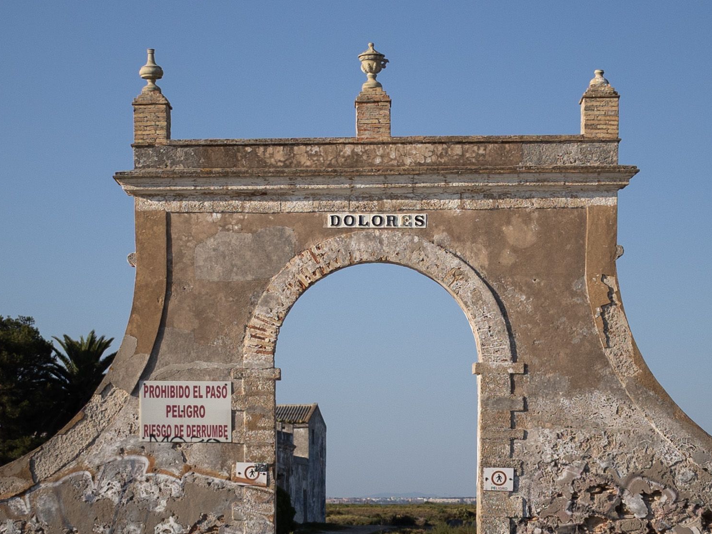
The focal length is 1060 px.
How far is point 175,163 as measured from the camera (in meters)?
12.6

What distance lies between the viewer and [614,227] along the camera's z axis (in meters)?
12.3

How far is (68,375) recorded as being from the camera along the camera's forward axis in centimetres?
2449

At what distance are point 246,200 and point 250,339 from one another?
164 centimetres

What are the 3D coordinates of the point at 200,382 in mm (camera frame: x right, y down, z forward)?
(-1792, 1340, 12299)

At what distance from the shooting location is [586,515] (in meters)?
11.9

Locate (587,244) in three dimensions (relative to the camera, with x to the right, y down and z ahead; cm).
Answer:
(271, -27, 1228)

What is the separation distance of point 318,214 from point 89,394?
14681 mm

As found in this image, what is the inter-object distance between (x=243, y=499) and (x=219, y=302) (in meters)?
2.28

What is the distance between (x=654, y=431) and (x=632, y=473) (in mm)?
533

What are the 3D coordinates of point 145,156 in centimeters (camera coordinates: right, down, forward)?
(-249, -131, 1258)

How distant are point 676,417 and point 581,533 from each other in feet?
5.61

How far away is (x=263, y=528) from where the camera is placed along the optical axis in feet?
39.3

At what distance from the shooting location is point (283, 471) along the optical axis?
113ft

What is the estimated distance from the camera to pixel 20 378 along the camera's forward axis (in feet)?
79.1

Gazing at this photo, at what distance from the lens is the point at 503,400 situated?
39.6ft

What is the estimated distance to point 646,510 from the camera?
466 inches

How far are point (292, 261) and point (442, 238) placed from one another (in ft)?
5.82
